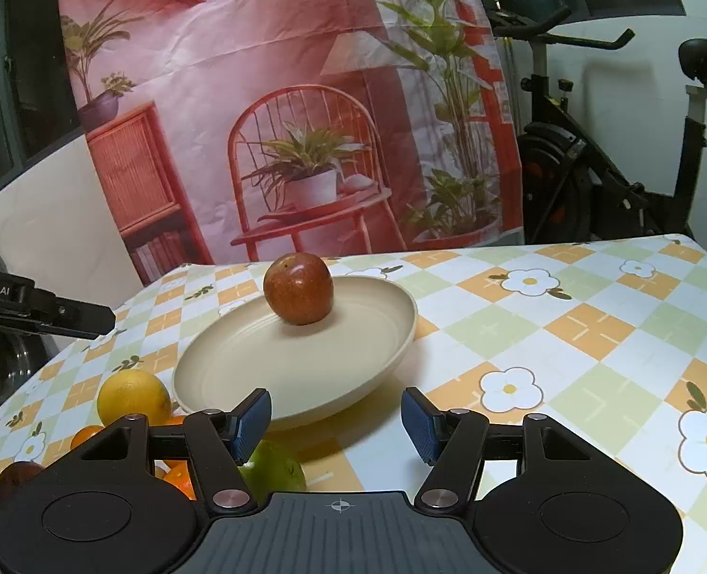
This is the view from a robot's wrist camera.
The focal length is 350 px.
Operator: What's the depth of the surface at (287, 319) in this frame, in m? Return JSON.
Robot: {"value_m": 0.309}
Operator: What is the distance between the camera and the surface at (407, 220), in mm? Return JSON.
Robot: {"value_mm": 1045}
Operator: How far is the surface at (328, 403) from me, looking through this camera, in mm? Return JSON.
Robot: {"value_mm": 182}
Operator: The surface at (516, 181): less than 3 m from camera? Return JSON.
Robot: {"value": true}
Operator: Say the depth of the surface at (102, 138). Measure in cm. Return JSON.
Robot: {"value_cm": 67.9}
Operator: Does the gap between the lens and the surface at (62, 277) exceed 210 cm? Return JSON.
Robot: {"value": false}
